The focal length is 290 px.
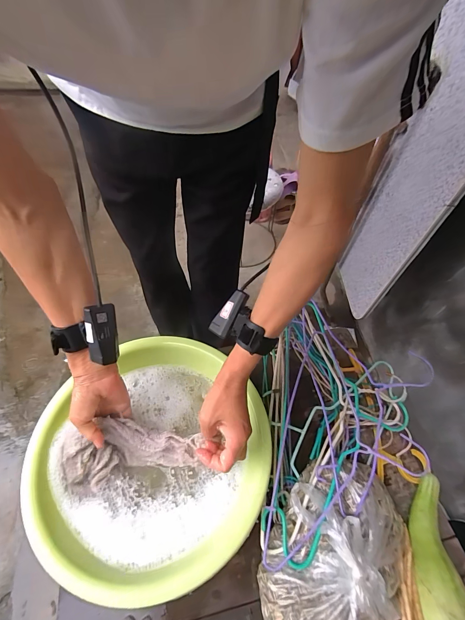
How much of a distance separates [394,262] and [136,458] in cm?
67.4

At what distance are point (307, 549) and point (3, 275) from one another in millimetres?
1536

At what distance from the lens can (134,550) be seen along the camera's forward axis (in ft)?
1.238

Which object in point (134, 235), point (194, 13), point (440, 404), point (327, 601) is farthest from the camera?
point (440, 404)

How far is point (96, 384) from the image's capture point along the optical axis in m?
0.384

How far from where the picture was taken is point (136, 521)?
0.397m

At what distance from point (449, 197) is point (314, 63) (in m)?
0.470

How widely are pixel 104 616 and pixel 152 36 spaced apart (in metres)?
0.641

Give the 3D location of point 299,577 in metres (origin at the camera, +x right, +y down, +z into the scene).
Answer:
(0.086, 0.345, 0.370)

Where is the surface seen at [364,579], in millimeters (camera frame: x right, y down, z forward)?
(156, 319, 340)

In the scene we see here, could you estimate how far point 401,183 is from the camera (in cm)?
65.5

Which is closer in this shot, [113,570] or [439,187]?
[113,570]

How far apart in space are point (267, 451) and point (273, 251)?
1.131 metres

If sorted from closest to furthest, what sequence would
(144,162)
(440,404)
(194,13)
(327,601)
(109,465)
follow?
(194,13)
(327,601)
(109,465)
(144,162)
(440,404)

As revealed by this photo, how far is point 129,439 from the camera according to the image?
1.419ft

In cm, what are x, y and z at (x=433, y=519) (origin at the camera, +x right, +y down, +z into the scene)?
(30.2, 31.5, 43.2)

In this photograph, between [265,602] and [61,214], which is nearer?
[61,214]

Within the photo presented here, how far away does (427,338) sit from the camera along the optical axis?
2.751ft

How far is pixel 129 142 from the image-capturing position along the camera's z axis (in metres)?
0.492

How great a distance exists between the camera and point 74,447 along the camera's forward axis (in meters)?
0.413

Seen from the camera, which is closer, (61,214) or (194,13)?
(194,13)

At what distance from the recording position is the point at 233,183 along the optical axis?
558 millimetres

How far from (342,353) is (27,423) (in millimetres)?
1047
